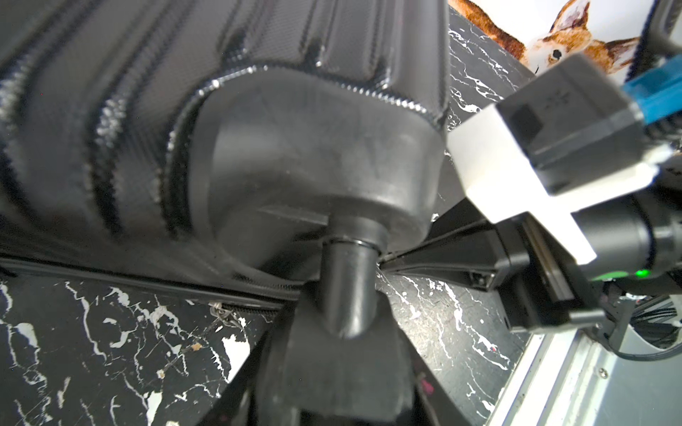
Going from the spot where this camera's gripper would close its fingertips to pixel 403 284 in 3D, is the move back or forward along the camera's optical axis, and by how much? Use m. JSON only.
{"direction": "forward", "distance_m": 0.182}

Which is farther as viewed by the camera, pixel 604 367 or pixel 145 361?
pixel 604 367

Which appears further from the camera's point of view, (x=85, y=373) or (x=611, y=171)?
(x=85, y=373)

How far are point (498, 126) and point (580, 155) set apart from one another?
0.079 feet

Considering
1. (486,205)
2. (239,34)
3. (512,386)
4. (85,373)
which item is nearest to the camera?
(239,34)

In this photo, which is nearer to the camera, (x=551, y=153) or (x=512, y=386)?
(x=551, y=153)

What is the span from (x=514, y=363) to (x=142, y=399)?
37.7 cm

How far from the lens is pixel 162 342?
0.224 metres

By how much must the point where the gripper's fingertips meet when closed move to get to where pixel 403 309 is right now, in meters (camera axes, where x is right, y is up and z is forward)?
(0.077, -0.056, 0.173)

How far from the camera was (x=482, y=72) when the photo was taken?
1.406 ft

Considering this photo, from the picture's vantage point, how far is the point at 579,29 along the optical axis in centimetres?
43.7

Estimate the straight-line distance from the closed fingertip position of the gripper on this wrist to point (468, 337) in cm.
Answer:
24.8

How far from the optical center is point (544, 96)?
0.253 feet

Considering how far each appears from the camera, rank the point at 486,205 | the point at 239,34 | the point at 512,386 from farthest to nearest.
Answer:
the point at 512,386 → the point at 486,205 → the point at 239,34

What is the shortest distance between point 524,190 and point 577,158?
0.049 feet

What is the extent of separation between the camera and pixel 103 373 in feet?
0.688

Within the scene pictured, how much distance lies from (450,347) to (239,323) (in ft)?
0.749

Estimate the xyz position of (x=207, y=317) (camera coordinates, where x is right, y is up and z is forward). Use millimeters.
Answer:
(-125, -101, 236)

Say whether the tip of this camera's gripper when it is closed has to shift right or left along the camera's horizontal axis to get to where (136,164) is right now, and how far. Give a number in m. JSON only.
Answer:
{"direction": "left", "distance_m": 0.045}

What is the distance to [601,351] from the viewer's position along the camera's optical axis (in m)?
0.289

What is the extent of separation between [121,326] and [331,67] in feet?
0.963

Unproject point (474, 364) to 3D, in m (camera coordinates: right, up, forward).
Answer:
(0.154, -0.161, 0.263)

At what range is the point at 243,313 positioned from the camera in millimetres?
241

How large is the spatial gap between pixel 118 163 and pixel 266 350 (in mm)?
57

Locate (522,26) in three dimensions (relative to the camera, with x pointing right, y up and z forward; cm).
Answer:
(38.1, 34.6, 48.3)

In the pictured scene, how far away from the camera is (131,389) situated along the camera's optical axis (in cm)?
20.9

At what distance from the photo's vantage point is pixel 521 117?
80mm
